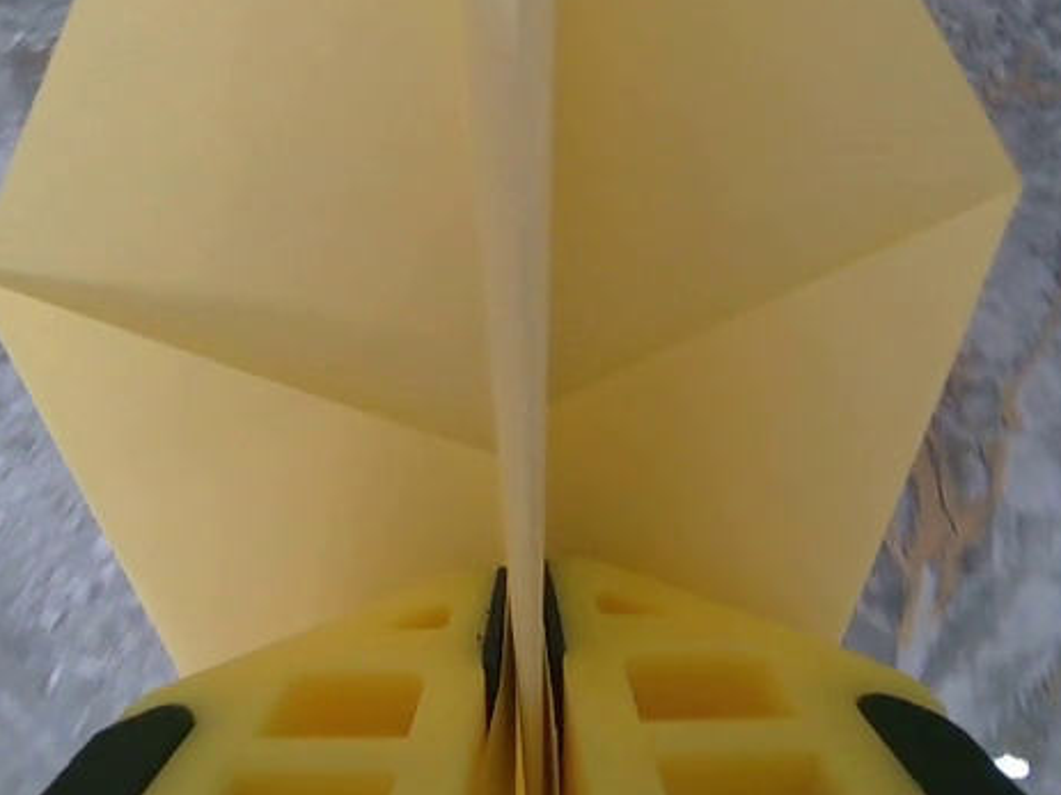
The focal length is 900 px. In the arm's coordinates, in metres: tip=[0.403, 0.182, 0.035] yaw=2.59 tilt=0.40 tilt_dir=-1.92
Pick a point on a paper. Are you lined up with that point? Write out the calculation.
Paper: pixel (512, 184)
Going straight down, the gripper lands at: (521, 605)
Error right in the picture ≈ -0.001 m
Error up in the picture ≈ 0.044 m
Picture right, in the arm's axes = (cos(yaw), sin(yaw)) = (cos(2.59), sin(2.59)) = (-0.852, 0.524)
Picture up, in the arm's axes = (-sin(yaw), cos(yaw)) = (-0.524, -0.852)
Move = error right × picture right + error up × picture up = -0.001 × (-0.852, 0.524) + 0.044 × (-0.524, -0.852) = (-0.022, -0.038) m
Goal = tip + move = (0.403, 0.182) + (-0.022, -0.038) = (0.381, 0.144) m
Distance to move = √((-0.022)² + (-0.038)²) = 0.044 m
Lined up (within 0.02 m)? 0.044 ≥ 0.02, so no
